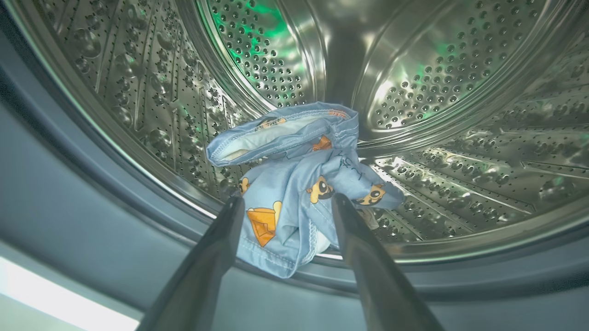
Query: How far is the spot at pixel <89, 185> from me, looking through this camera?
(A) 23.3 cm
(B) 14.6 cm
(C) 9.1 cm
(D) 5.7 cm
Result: B
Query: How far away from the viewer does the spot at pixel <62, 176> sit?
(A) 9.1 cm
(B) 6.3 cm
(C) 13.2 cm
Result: C
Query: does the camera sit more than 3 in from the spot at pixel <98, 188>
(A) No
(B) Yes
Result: B
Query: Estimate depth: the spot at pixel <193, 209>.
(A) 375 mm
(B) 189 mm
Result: B
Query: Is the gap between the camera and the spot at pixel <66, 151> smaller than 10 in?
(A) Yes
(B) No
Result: A
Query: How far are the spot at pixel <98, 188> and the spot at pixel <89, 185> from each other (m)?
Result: 0.006 m.
